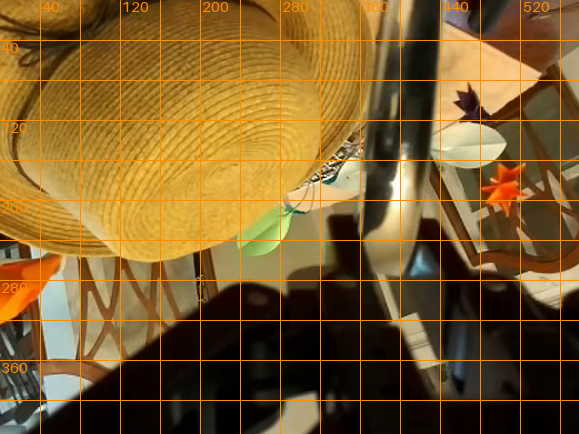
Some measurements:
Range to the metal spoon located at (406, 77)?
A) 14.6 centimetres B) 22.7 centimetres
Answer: A) 14.6 centimetres
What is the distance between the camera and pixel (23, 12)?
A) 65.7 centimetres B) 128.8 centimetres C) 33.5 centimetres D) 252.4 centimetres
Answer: C) 33.5 centimetres
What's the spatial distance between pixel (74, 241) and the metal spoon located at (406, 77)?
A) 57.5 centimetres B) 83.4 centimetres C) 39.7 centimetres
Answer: C) 39.7 centimetres
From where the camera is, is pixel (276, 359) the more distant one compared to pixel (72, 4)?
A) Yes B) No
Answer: B) No
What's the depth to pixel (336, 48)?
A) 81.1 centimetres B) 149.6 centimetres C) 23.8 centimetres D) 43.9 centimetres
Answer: D) 43.9 centimetres
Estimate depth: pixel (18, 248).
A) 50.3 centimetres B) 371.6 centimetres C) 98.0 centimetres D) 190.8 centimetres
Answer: A) 50.3 centimetres
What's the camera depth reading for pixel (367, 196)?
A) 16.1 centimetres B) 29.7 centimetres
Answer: A) 16.1 centimetres
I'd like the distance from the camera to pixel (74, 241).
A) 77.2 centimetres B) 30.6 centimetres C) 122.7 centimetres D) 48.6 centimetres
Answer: D) 48.6 centimetres
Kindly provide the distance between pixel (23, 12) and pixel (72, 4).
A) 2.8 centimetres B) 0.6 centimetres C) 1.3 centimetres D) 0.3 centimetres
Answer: A) 2.8 centimetres
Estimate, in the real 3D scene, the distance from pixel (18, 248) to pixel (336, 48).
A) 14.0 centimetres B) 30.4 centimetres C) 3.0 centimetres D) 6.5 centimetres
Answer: B) 30.4 centimetres
